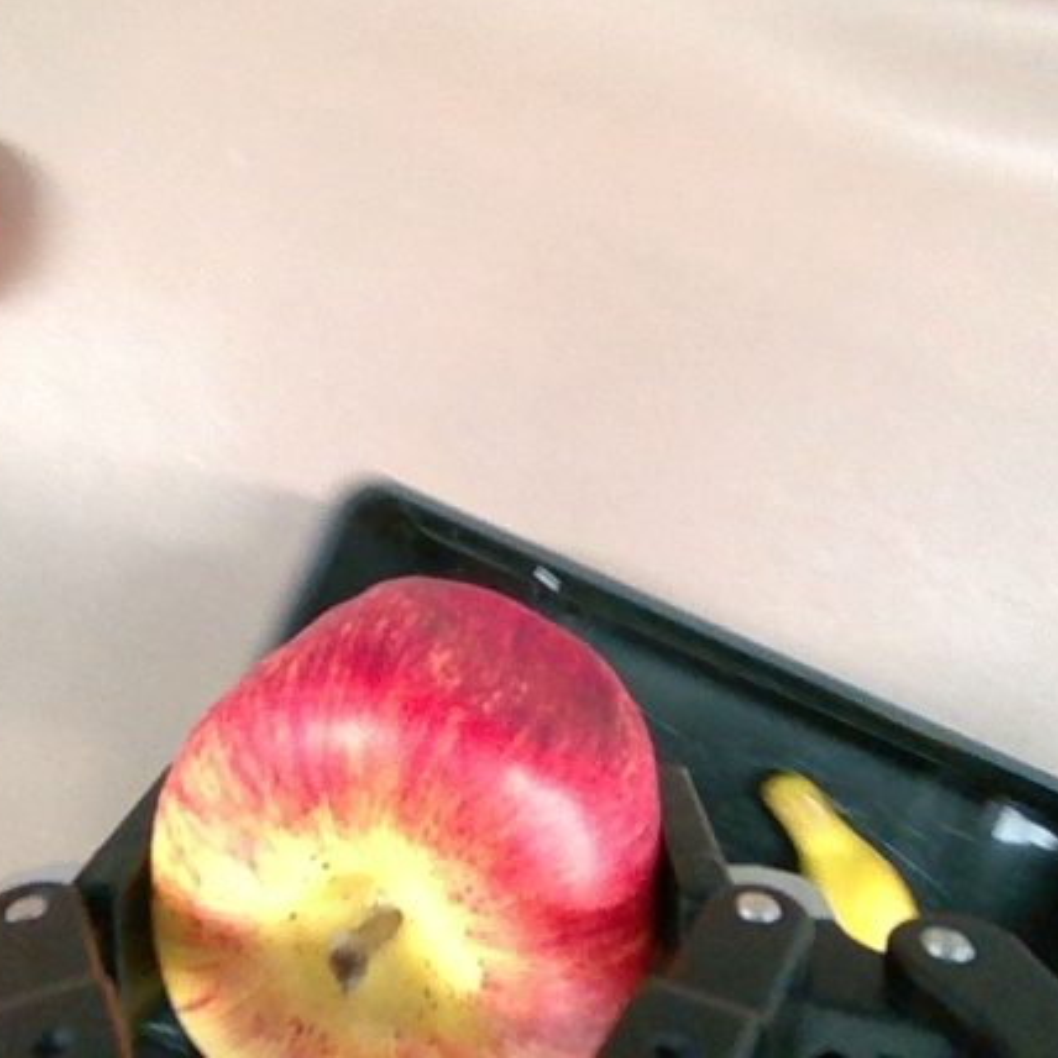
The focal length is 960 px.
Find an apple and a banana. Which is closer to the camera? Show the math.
Apple: at (409, 821), depth ≈ 11.8 cm
Banana: at (868, 898), depth ≈ 32.9 cm
Compare the depths: 11.8 < 32.9
Closer to the camera: apple
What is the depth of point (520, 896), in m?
0.117
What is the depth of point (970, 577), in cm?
36.9
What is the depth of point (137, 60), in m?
0.392
